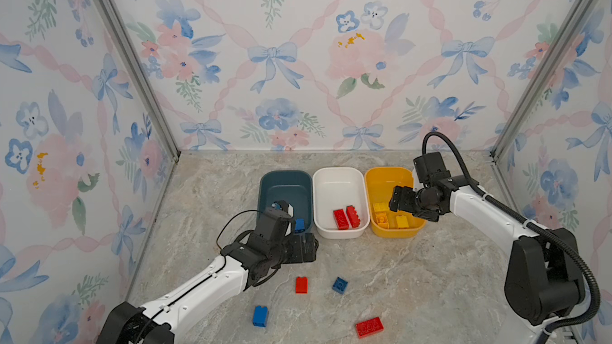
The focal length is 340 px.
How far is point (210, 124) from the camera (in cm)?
117.8
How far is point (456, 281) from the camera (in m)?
0.927
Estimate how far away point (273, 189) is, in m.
1.111
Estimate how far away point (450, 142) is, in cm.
71.8
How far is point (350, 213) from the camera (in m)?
1.030
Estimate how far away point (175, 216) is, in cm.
105.9
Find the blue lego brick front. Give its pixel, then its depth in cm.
(260, 313), 85.3 cm
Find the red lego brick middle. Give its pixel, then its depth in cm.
(355, 220), 102.4 cm
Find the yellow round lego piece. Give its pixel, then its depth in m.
(381, 217), 1.006 m
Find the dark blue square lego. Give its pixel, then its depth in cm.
(340, 284), 89.9 cm
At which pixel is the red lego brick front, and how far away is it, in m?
(366, 328), 0.832 m
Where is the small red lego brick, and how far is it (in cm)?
(302, 283), 91.5 cm
